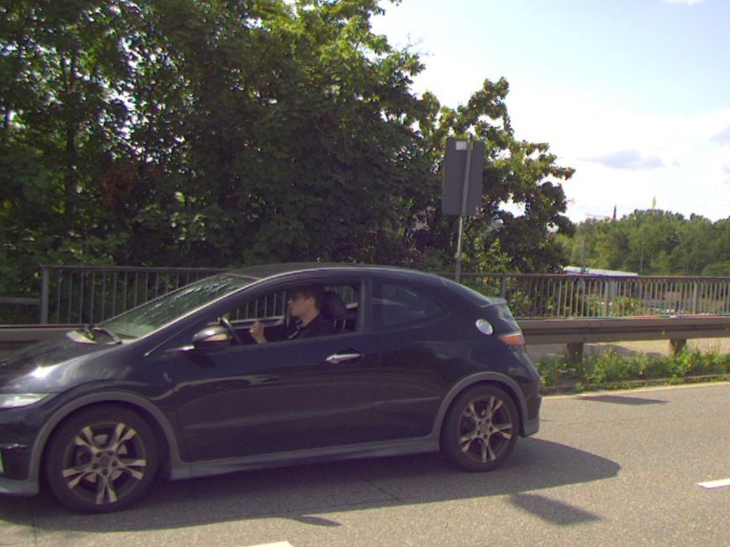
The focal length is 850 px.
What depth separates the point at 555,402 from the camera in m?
6.36

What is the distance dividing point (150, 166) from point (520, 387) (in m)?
12.0

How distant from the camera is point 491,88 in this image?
60.8ft

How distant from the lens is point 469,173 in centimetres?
1043

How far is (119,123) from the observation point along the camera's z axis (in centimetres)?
1507

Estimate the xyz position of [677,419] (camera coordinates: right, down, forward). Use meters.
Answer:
(2.97, 1.33, 7.95)

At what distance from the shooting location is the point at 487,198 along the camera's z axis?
19.5 m

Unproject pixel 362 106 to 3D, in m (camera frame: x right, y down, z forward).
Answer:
(-0.03, -2.54, 13.43)

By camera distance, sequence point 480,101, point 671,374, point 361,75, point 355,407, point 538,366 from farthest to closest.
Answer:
point 480,101, point 361,75, point 671,374, point 538,366, point 355,407

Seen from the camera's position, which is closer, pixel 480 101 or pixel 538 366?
pixel 538 366

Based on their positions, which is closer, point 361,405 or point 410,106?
point 361,405

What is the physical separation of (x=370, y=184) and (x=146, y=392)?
838 cm

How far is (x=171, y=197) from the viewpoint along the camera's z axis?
13023mm

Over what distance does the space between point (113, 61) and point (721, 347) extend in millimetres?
10830

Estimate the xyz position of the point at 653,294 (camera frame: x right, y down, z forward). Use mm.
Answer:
(5383, 375, 15671)

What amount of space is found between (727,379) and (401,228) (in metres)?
8.88

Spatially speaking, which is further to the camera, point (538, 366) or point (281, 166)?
point (281, 166)

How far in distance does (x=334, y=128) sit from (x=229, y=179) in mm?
1849

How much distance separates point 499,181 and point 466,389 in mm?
12502

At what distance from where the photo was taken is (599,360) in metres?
10.6

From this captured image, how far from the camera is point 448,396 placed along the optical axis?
6.01m

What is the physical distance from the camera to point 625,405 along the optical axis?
8845 millimetres

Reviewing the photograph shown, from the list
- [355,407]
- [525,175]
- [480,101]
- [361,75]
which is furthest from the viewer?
[480,101]
